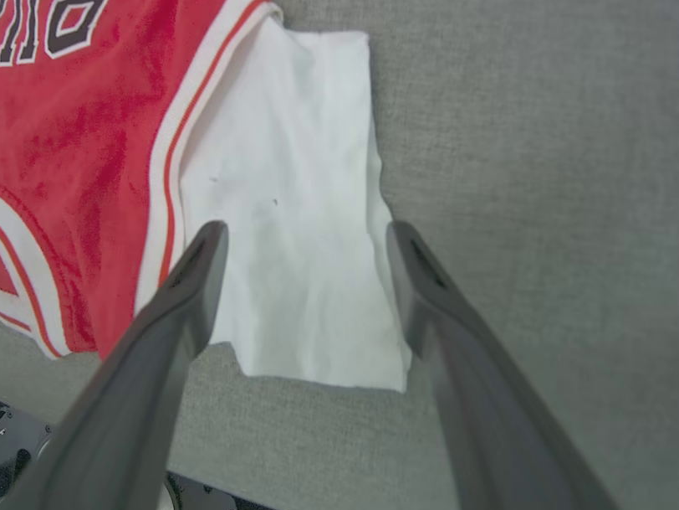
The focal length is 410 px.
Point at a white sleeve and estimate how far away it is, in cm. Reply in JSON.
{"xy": [282, 160], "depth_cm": 15.3}
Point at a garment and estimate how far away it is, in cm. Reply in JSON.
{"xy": [3, 48], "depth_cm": 19.4}
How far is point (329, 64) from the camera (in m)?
0.152
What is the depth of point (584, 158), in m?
0.133
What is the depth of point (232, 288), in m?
0.153
